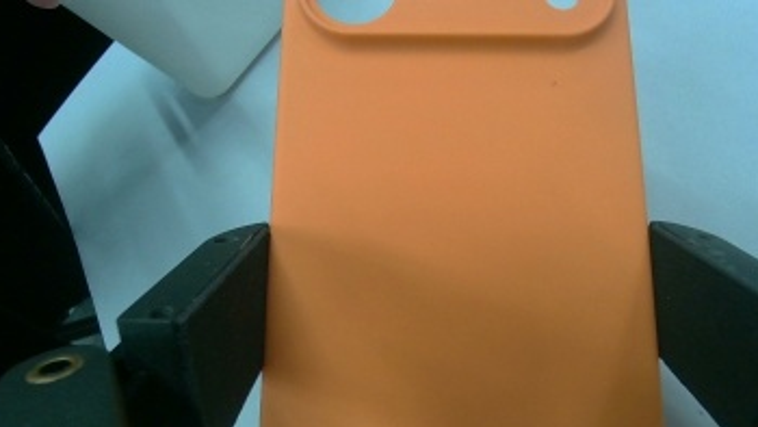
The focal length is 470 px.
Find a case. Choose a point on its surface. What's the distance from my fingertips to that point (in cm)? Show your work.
Where the fingertips would meet: at (461, 287), depth ≈ 11.2 cm
Case: at (458, 204), depth ≈ 9.1 cm
Ahead = object depth - fingertip depth = 9.1 - 11.2 = -2.1 cm
Right of the fingertips ≈ -0.2 cm
Down from the fingertips ≈ -1.7 cm
Straight-line distance = sqrt(ahead^2 + right^2 + down^2) = sqrt((-2.1)^2 + (-0.2)^2 + (-1.7)^2) = 2.7 cm
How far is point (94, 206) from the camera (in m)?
0.344
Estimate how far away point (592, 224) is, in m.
0.091
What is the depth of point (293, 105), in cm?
9.0
